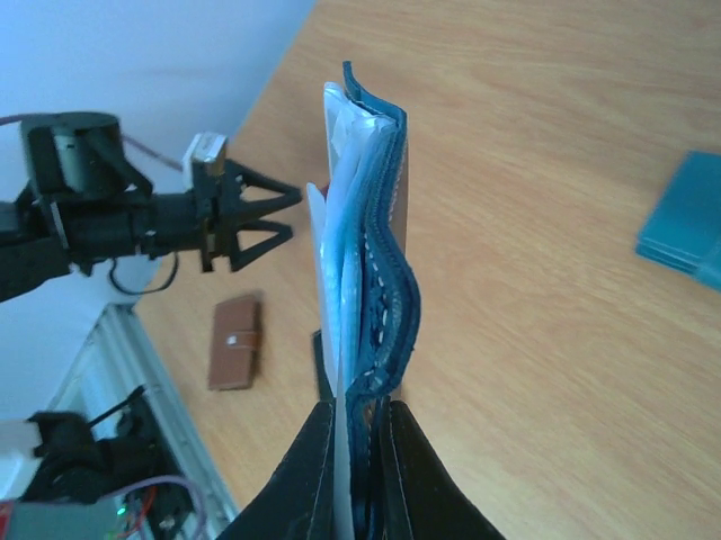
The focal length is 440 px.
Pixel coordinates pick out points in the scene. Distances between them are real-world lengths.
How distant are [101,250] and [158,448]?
11.65 inches

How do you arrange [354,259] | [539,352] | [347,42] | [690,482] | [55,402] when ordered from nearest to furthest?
[354,259], [690,482], [539,352], [347,42], [55,402]

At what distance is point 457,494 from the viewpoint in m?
0.057

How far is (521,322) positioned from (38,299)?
2.339 ft

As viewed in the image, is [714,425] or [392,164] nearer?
[392,164]

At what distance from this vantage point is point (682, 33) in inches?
13.06

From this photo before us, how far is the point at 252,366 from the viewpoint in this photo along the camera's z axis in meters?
0.507

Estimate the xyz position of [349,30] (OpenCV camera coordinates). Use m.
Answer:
(-0.010, -0.308, 0.575)

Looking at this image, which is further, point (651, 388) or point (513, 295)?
point (513, 295)

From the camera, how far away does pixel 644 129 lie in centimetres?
32.8

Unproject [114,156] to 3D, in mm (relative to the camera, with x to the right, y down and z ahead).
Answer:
(-197, -89, 356)

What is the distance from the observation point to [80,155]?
341 mm

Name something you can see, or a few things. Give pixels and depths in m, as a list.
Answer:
- card holder (372, 236): 0.087 m

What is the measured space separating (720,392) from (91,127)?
1.531 ft

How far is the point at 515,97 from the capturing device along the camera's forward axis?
402mm

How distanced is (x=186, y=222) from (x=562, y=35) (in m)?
0.377

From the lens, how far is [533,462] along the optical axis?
31.1cm

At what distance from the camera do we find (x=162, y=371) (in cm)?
61.6
